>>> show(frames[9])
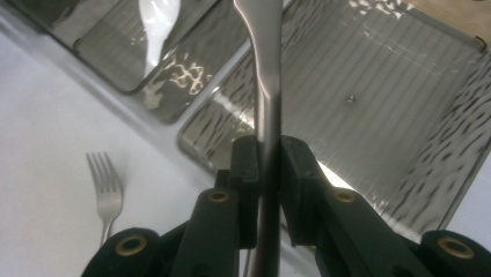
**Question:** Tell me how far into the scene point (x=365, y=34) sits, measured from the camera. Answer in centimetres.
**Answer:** 25 centimeters

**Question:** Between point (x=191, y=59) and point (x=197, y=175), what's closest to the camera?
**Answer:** point (x=191, y=59)

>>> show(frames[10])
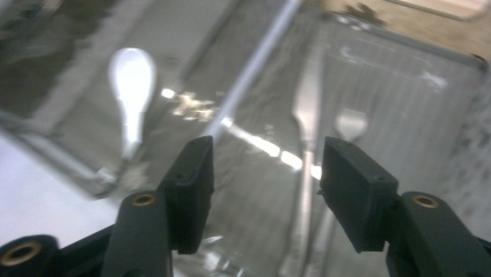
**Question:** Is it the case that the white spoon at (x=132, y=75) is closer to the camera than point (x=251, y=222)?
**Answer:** no

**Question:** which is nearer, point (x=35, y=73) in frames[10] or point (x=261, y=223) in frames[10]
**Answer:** point (x=261, y=223) in frames[10]

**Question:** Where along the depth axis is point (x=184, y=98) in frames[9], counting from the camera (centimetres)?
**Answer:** 23 centimeters

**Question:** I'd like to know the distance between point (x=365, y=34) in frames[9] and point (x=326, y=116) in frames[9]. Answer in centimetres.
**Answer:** 10 centimeters

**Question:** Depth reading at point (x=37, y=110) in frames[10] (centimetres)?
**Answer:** 28 centimeters

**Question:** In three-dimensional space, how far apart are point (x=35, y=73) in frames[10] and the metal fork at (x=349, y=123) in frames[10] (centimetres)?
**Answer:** 34 centimeters

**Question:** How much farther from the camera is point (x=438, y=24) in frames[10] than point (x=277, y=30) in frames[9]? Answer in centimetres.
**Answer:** 13 centimeters

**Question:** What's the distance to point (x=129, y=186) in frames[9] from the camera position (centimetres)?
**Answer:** 23 centimeters

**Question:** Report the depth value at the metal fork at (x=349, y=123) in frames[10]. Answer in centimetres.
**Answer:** 22 centimeters

